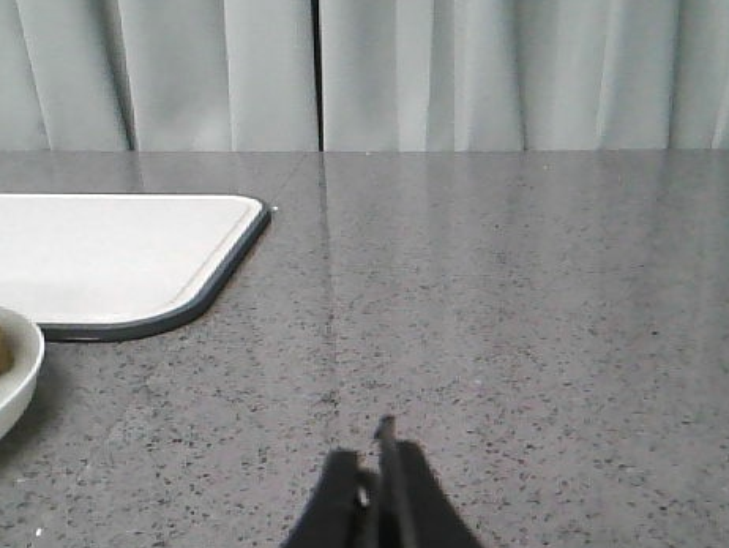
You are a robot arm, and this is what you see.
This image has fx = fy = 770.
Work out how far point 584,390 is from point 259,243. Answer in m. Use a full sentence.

In the real scene, point 584,390 and point 259,243 are separated by 0.262 metres, point to point.

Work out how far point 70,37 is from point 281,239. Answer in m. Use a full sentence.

In the real scene, point 70,37 and point 281,239 are separated by 0.383 metres, point to point.

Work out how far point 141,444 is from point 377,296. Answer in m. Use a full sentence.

In the real scene, point 141,444 and point 377,296 are separated by 0.173 metres, point to point.

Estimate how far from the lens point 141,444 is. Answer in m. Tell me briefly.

The z-distance from the camera to point 141,444 is 0.303 metres.

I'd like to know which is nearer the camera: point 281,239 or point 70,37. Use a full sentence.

In this photo, of point 281,239 and point 70,37, the one closer to the camera is point 281,239.

